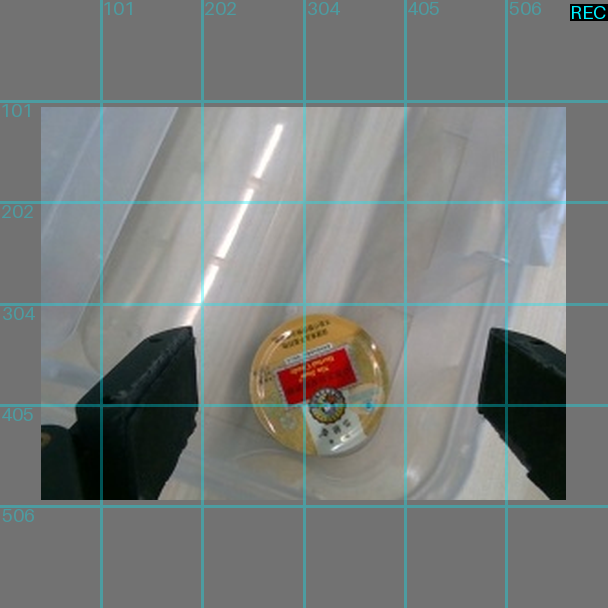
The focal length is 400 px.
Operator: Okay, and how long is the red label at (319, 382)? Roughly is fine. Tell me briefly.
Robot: Around 36 mm, longest side.
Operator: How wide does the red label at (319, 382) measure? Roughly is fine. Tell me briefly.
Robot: 15 mm or so.
